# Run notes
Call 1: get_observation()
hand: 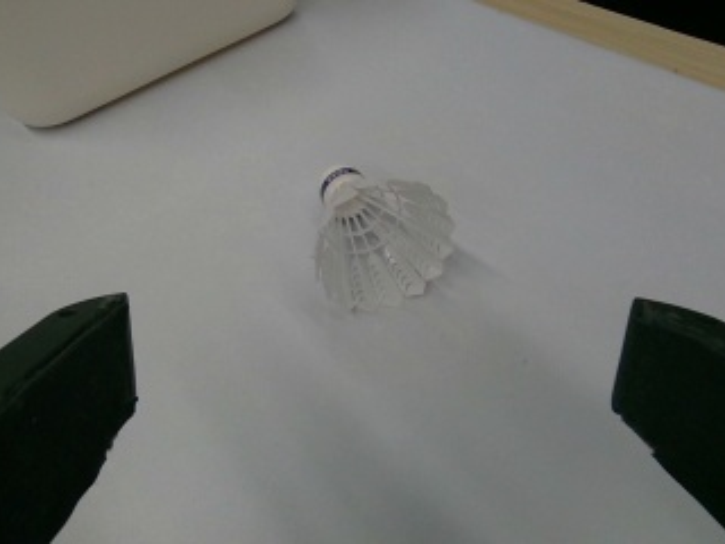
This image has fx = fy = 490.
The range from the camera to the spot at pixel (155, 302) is 9.1 inches.
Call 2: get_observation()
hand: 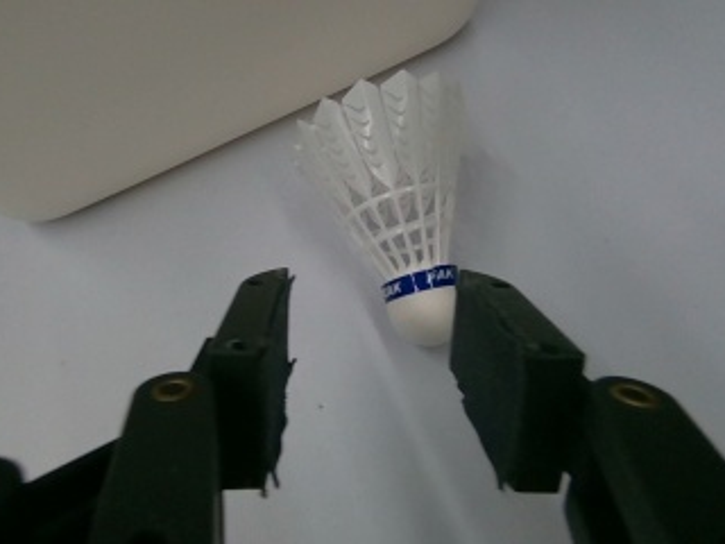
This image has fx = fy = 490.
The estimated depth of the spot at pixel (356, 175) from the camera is 6.4 inches.
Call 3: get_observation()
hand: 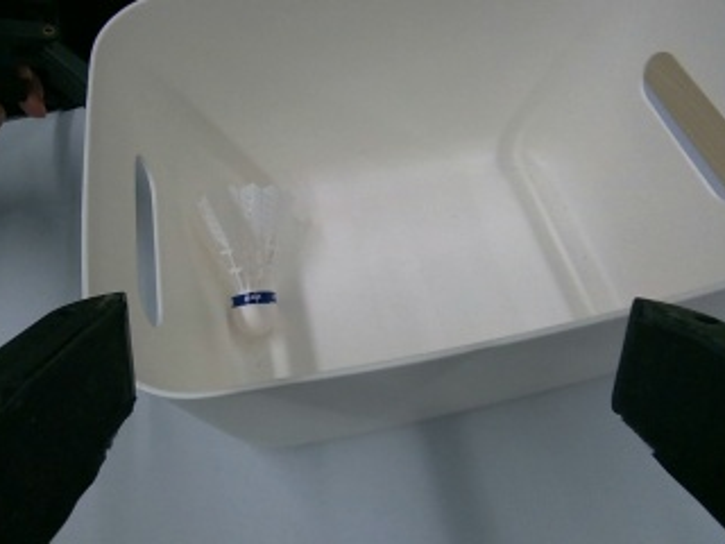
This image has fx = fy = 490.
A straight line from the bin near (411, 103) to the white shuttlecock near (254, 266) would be 5.4 inches long.
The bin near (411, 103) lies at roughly 11.9 inches from the camera.
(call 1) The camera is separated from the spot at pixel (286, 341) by 8.5 inches.
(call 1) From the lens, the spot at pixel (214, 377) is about 8.1 inches away.
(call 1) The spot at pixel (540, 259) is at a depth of 9.6 inches.
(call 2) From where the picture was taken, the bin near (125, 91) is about 6.7 inches away.
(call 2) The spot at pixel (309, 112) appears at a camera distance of 8.8 inches.
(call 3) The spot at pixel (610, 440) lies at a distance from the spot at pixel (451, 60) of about 8.9 inches.
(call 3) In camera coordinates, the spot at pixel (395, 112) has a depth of 12.0 inches.
